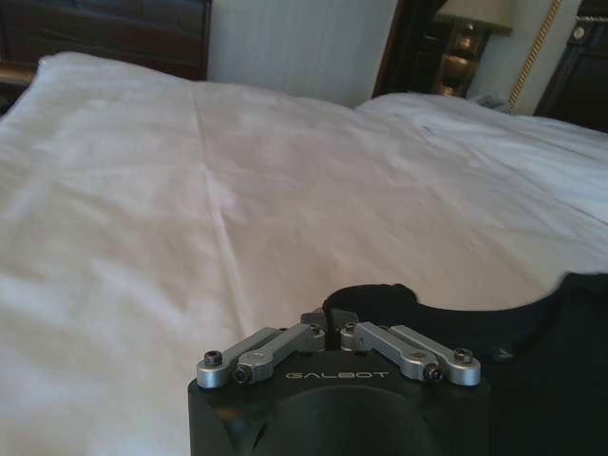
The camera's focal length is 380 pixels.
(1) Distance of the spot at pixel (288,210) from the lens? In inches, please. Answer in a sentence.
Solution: The distance from the camera to the spot at pixel (288,210) is 18.4 in.
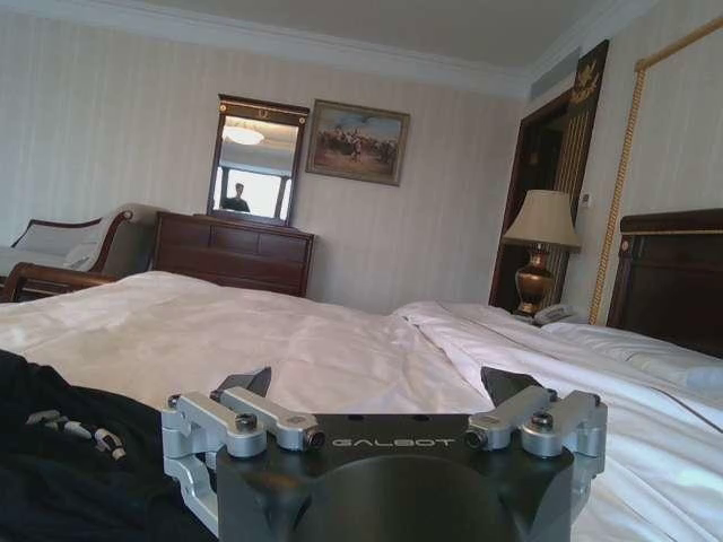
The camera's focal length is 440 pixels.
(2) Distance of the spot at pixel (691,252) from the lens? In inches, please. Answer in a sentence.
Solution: The distance from the camera to the spot at pixel (691,252) is 65.2 in.
